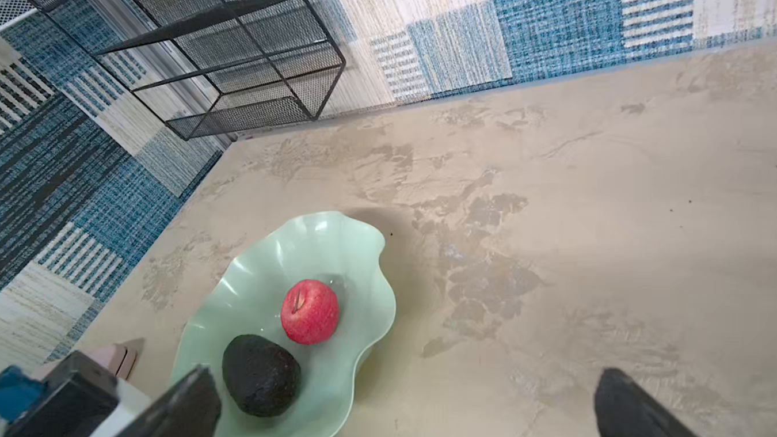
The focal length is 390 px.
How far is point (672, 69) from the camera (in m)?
0.43
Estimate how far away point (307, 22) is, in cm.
59.9
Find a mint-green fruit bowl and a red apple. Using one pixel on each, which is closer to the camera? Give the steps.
Mint-green fruit bowl: pixel (326, 247), depth ≈ 41.7 cm
Red apple: pixel (310, 307), depth ≈ 35.4 cm
Depths: 35.4 < 41.7
Answer: red apple
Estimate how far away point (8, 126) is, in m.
0.58
